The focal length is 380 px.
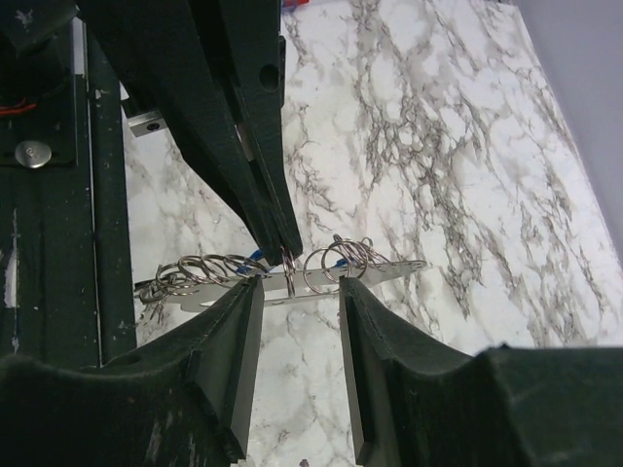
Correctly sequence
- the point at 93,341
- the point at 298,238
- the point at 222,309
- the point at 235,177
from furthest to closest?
the point at 93,341 > the point at 298,238 > the point at 235,177 > the point at 222,309

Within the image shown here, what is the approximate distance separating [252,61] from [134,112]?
7.9cm

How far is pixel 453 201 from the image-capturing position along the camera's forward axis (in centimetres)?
52.7

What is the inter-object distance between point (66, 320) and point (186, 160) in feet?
0.814

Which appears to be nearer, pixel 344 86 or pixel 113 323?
pixel 113 323

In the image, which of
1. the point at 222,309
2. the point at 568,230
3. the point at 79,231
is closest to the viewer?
the point at 222,309

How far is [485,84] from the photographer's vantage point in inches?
24.67

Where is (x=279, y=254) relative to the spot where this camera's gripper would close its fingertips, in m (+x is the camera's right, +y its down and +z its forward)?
(-0.010, -0.011, 0.025)

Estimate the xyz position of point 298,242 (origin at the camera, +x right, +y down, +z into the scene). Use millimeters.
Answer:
(-7, 3, 174)

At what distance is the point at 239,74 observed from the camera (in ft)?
0.444

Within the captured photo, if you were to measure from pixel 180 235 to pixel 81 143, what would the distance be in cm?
13.9

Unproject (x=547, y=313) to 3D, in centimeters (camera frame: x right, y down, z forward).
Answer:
(32.4, 10.8, 52.5)

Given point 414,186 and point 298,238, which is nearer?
point 298,238

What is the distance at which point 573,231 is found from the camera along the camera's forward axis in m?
0.592

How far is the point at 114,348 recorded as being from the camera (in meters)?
0.347

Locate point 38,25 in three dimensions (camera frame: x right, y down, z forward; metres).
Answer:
(-0.219, -0.167, 0.299)

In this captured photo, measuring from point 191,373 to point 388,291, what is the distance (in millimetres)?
404

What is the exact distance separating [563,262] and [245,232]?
0.471 m

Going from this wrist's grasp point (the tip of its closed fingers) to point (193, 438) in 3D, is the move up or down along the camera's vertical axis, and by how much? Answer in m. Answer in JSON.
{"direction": "down", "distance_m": 0.017}

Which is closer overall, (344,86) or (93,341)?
(93,341)

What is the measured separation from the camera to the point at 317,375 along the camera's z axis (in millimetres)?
397

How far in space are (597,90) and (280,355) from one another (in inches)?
26.35

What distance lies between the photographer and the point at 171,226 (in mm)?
394

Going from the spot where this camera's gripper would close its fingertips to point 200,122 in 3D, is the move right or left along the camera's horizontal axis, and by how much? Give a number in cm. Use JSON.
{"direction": "left", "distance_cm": 3.6}

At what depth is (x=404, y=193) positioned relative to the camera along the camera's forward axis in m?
0.504

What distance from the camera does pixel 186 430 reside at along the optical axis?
0.064 m

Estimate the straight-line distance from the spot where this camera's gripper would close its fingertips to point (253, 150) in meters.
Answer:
0.058
